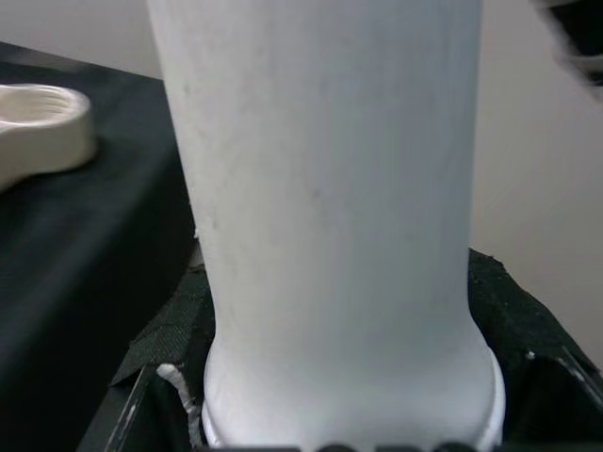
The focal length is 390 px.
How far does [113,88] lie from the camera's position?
346 millimetres

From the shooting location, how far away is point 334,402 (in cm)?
5.7

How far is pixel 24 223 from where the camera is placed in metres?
0.221

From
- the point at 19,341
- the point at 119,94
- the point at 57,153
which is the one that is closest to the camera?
the point at 19,341

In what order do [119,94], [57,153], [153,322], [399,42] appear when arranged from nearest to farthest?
[399,42] < [153,322] < [57,153] < [119,94]

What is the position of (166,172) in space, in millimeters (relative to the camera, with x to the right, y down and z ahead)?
(-102, -41, 283)

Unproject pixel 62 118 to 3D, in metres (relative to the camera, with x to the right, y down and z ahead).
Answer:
(-0.162, -0.074, 0.255)

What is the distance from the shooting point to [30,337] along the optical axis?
183 millimetres

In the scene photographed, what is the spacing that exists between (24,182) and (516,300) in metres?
0.290

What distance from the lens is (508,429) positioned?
6.5 cm

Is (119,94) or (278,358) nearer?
(278,358)

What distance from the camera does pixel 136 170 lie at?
27.0 centimetres

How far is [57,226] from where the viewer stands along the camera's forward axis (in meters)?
0.223

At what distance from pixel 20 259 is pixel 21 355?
5.3 cm

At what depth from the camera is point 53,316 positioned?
0.196m

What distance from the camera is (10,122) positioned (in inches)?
9.25

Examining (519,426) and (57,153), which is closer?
(519,426)

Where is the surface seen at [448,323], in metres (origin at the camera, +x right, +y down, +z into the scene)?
(0.022, 0.015, 0.059)

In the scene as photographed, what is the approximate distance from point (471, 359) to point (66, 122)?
11.16 inches

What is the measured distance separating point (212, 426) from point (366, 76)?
5.8 centimetres

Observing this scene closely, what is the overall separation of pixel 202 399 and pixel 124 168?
0.800ft

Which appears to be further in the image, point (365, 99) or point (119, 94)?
point (119, 94)

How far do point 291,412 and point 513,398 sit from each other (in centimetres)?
3.7
